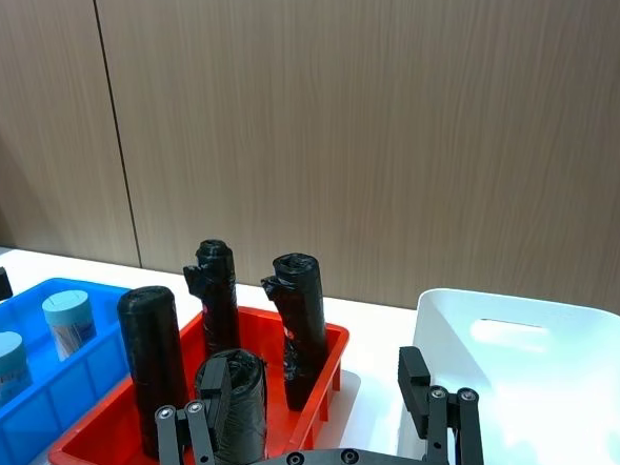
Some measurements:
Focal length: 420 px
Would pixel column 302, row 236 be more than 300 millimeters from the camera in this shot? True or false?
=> true
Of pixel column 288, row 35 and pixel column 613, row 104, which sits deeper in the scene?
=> Pixel column 288, row 35, it's more distant.
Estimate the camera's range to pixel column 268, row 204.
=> Approximately 639 millimeters.
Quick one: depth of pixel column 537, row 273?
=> Maybe 557 millimeters.
